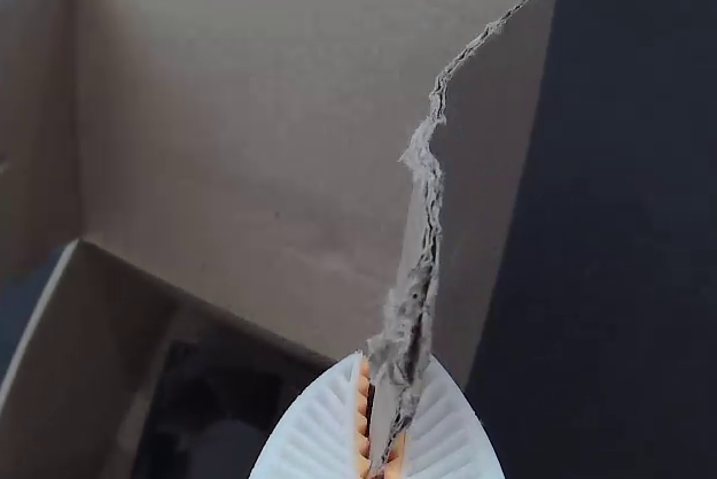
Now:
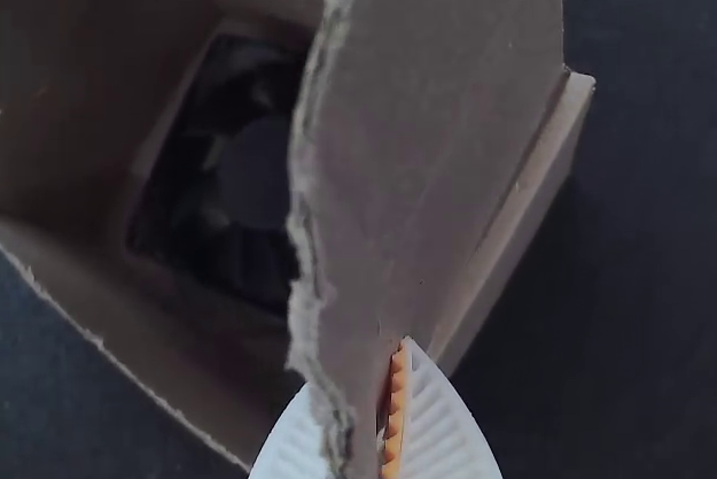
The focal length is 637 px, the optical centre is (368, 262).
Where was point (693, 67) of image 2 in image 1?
[577, 324]
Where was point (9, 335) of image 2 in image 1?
out of view
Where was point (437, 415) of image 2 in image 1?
moved
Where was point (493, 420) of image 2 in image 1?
out of view
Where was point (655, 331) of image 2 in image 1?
out of view
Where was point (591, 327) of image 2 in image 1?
out of view
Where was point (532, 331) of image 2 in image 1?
out of view
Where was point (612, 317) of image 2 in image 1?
out of view
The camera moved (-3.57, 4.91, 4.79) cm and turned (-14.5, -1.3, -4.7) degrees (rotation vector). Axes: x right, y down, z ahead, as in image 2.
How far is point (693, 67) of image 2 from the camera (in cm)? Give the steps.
Match in image 1: (577, 324)
Lens distortion: too large to triangulate
Depth ≈ 21.8 cm
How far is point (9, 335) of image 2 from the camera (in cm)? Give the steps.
Match in image 1: out of view, so can't triangulate
Depth ≈ 27.1 cm
